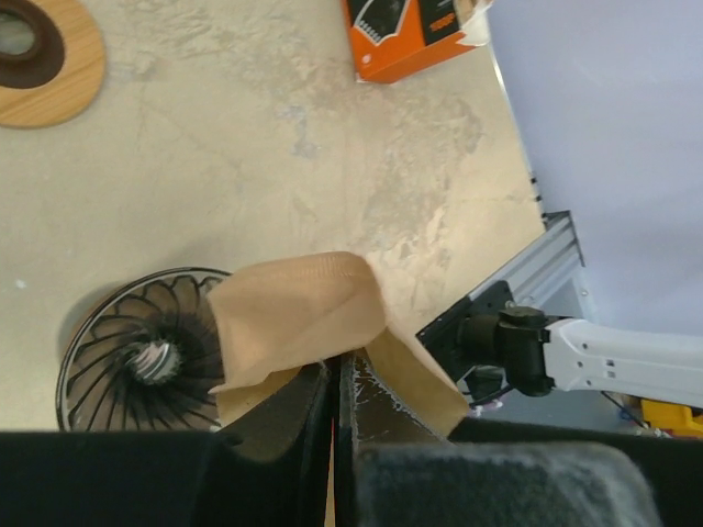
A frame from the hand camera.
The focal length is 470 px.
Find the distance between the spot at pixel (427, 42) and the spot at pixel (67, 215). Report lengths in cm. About 34.9 cm
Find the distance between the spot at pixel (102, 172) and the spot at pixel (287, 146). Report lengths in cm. About 17.0 cm
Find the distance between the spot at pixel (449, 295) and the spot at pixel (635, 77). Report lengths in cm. About 36.5 cm
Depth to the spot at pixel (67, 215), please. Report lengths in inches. About 14.5 in
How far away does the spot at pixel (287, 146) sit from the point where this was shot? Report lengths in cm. About 47.6 cm
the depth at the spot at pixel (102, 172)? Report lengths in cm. About 38.2 cm
